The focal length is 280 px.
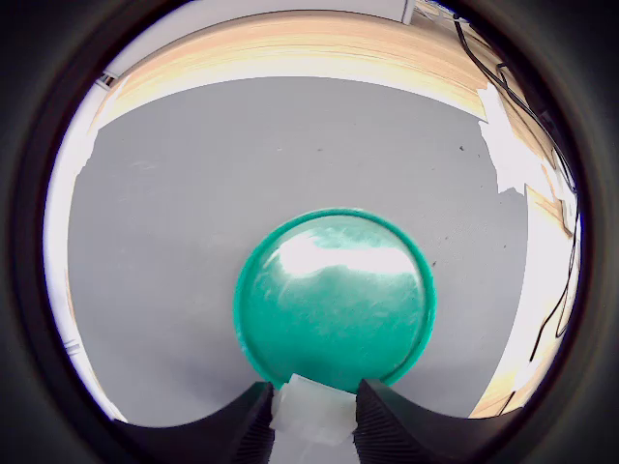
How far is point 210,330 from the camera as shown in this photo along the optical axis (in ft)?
0.382

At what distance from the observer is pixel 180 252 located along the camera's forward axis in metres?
0.119

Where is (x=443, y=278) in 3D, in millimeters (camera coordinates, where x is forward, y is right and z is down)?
(108, 59, 18)

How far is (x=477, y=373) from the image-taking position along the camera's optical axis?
103 mm

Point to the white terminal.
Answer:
(311, 407)

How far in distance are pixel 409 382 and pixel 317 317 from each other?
60 mm

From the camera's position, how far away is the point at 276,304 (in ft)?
0.361

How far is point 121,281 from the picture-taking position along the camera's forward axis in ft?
0.404

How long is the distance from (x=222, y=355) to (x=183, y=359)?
0.029 metres

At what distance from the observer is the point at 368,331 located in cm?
10.7

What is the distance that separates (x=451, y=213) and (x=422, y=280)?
3.4 centimetres

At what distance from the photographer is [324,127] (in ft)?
0.379

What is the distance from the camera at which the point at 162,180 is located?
122 millimetres

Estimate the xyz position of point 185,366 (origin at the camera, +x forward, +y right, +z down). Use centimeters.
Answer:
(11.7, -7.1, 7.1)

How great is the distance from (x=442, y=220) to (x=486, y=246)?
0.031 m
